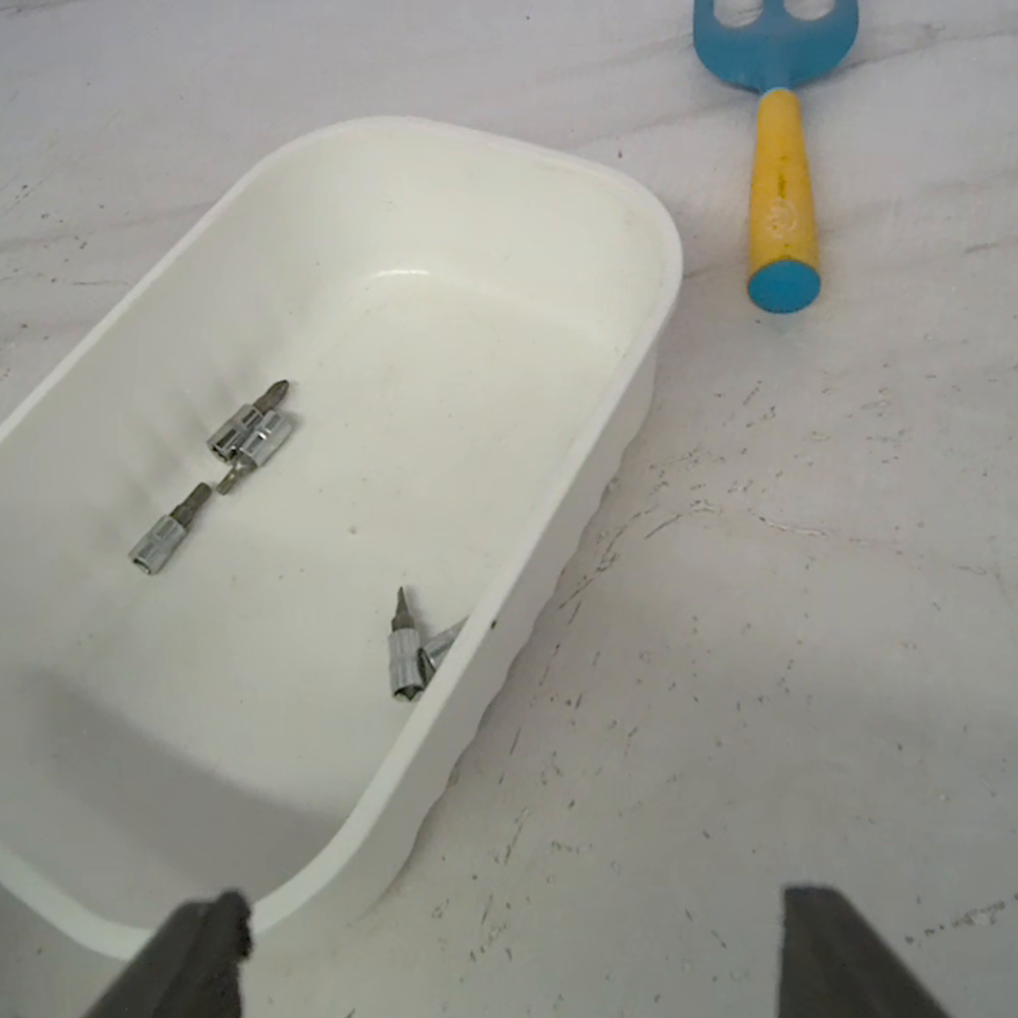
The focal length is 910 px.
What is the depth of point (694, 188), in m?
0.39
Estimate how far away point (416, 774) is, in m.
0.20
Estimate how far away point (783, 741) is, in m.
0.25
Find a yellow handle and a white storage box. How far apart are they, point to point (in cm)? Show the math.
Yellow handle: at (779, 181), depth ~ 34.2 cm
White storage box: at (158, 737), depth ~ 27.5 cm
Gap across the image ~ 27.2 cm
Depth gap = 34.2 - 27.5 = 6.7 cm
Distance = sqrt(gap across the image**2 + depth gap**2) = sqrt(27.2**2 + 6.7**2) = 28.0 cm
